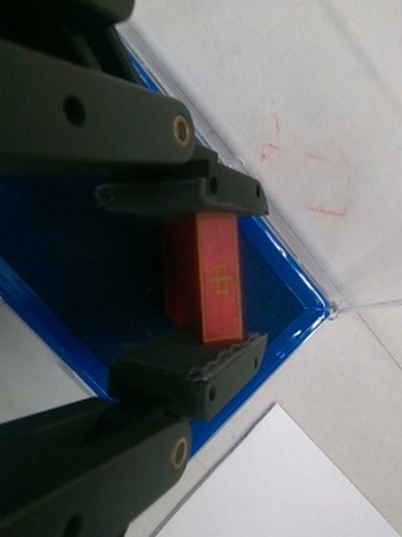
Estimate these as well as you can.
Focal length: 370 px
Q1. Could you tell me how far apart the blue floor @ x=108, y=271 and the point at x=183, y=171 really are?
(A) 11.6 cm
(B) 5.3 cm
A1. B

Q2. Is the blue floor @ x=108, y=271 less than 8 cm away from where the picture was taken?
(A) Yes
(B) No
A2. B

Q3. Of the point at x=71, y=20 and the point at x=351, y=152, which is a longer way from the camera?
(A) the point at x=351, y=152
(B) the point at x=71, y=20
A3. A

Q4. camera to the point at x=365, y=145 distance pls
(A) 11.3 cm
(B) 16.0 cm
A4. B

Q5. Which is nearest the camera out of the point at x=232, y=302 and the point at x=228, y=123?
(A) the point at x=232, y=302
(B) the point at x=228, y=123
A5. A

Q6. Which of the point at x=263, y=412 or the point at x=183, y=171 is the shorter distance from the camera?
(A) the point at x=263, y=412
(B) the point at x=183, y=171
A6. B

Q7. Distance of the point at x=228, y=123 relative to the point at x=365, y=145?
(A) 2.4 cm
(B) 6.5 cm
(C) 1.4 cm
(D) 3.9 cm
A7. B

